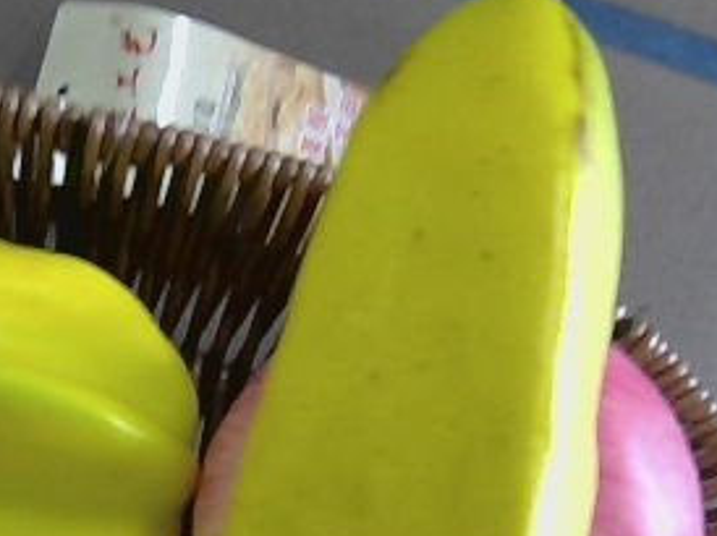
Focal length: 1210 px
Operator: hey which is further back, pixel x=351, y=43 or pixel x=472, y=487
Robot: pixel x=351, y=43
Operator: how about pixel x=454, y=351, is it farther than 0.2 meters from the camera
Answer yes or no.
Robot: no
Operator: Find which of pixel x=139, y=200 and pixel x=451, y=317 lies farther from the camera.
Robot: pixel x=139, y=200
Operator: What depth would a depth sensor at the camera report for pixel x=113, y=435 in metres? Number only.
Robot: 0.168
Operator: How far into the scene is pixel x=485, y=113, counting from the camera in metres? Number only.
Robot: 0.141
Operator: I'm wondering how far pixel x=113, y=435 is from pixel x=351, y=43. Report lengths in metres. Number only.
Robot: 0.134
